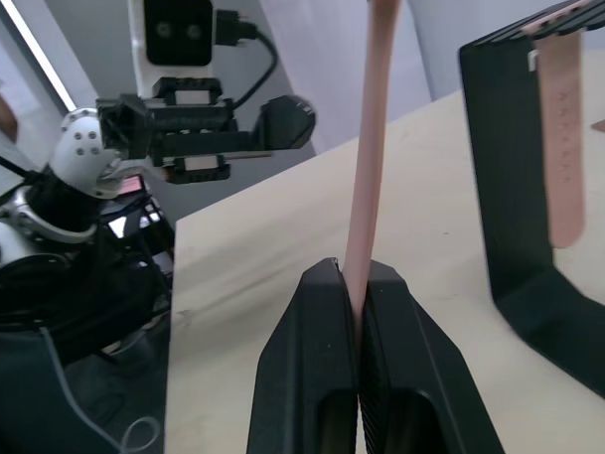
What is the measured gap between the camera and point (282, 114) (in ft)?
0.673

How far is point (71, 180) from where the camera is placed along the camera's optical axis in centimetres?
30.2

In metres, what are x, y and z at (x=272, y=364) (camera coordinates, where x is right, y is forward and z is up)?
(-0.005, 0.065, -0.023)

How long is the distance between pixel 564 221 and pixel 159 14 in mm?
234

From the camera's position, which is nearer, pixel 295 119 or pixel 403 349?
pixel 403 349

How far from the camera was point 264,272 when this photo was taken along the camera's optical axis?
1.370 ft

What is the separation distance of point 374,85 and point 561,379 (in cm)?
21.7

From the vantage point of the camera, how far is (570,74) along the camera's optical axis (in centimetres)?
15.8

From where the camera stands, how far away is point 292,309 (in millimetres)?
72

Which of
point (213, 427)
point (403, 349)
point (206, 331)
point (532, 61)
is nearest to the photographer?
point (403, 349)

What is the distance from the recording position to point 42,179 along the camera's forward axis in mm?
311

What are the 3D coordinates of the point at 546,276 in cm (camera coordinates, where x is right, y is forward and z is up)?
(15.3, 24.3, -3.1)

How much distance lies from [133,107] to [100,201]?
15.2cm

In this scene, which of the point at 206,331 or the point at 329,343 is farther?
the point at 206,331

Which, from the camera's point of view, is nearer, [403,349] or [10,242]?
[403,349]

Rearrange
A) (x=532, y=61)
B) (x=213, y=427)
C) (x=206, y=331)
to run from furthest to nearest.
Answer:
(x=206, y=331) > (x=213, y=427) > (x=532, y=61)

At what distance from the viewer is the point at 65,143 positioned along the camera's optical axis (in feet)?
0.964

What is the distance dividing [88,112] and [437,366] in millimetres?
314

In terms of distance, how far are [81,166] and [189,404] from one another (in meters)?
0.199

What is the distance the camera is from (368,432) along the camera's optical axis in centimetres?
6.7

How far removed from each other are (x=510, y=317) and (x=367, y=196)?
8.21 inches

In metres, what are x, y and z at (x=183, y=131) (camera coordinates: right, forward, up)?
(-0.065, 0.213, 0.052)

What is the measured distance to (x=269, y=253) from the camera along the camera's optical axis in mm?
450
